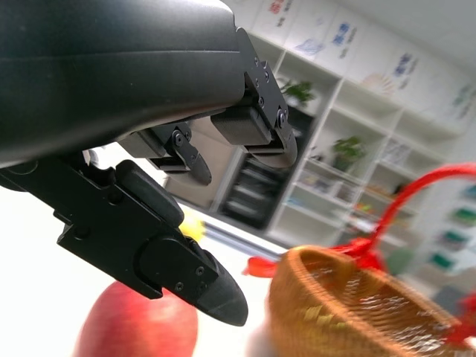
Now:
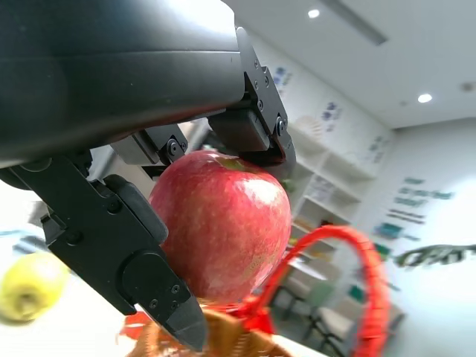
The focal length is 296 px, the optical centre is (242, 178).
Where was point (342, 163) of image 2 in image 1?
[419, 121]
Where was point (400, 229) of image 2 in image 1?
out of view
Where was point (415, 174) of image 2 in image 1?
out of view
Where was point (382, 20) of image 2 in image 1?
out of view
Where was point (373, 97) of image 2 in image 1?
[458, 41]
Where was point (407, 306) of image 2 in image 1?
out of view
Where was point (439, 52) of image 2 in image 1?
out of view
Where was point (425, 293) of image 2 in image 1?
out of view
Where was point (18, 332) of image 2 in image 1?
hidden
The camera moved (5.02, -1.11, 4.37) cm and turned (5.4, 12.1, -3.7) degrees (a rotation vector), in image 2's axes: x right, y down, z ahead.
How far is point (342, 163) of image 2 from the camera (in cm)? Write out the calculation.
In image 1: (419, 121)
Lens distortion: small
With the camera's turn undone = (419, 121) rotated by (-5.4, -12.1, 3.7) degrees = (343, 162)
Disparity in x = 343 - 342 = 1 px, too small to triangulate
Depth by eye ~ 421.8 cm
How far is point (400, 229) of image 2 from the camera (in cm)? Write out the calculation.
In image 1: out of view, so can't triangulate
Depth by eye ~ 333.0 cm
